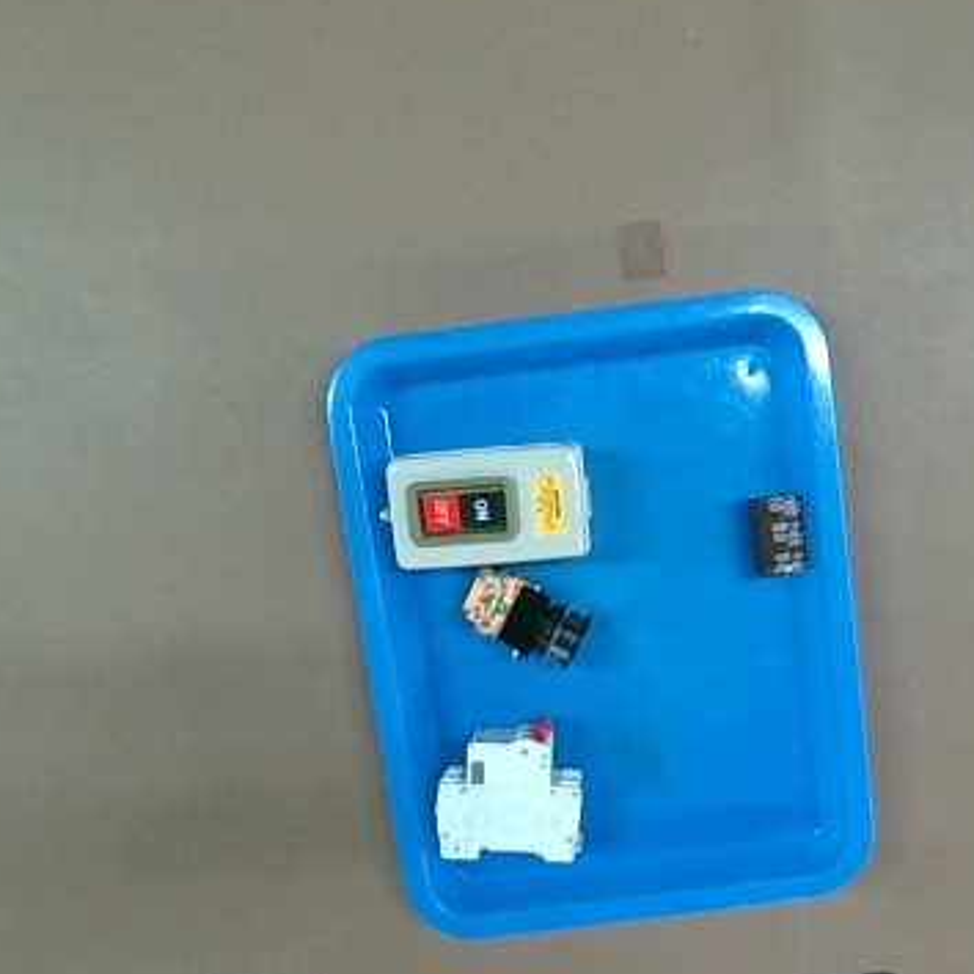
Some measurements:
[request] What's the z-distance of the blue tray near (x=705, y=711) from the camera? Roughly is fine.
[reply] 61 centimetres.
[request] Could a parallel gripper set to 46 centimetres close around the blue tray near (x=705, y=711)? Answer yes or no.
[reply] Yes.
